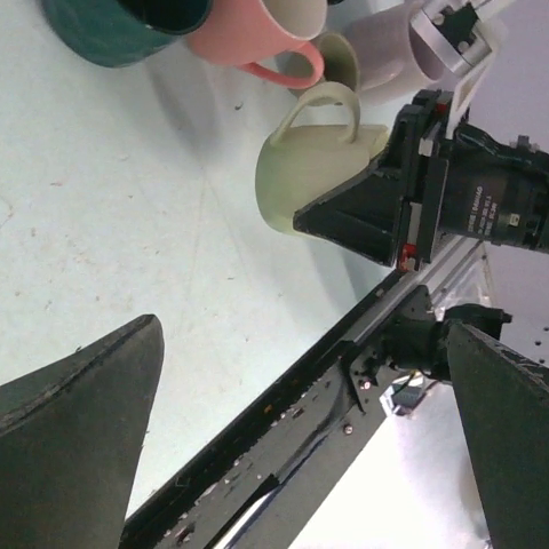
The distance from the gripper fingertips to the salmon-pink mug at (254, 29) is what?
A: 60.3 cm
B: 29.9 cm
B
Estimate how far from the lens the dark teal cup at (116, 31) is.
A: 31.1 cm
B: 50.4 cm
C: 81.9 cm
A
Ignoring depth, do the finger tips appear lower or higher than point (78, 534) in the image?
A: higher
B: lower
A
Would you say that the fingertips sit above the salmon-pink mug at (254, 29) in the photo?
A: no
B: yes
A
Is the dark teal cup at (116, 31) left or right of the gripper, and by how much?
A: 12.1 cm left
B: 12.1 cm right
A
